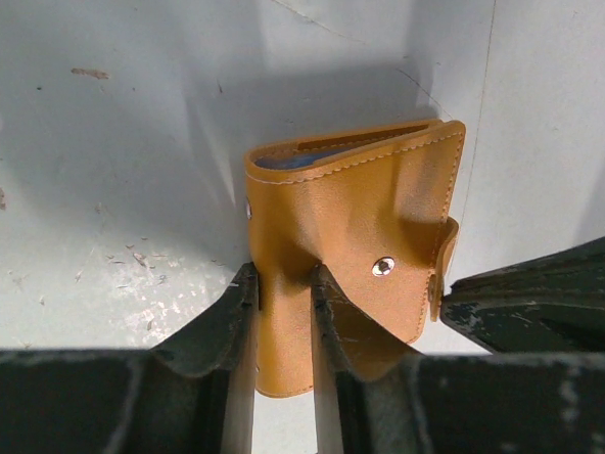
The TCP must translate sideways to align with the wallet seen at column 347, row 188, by 18 millimetres right.
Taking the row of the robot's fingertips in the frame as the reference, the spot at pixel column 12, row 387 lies below it.
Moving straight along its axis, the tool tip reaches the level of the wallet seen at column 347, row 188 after 8 millimetres.
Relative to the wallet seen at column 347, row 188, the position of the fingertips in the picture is lower.
